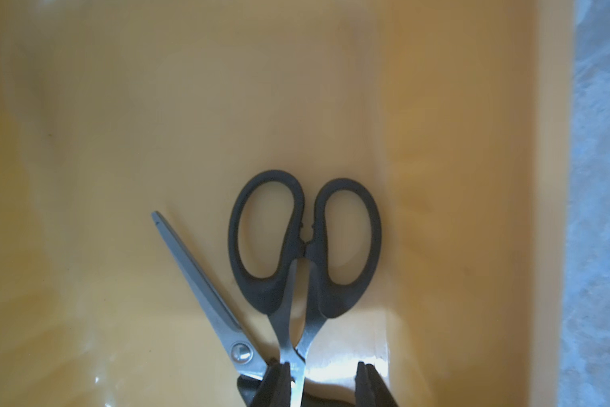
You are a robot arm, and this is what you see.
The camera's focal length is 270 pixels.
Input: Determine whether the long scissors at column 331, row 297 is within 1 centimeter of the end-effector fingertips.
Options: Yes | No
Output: No
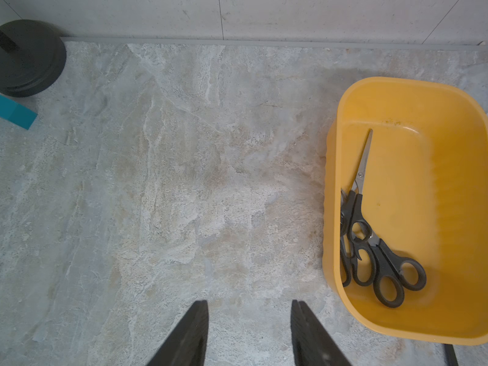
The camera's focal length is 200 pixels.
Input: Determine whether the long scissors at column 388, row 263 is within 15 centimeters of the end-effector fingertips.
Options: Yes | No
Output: No
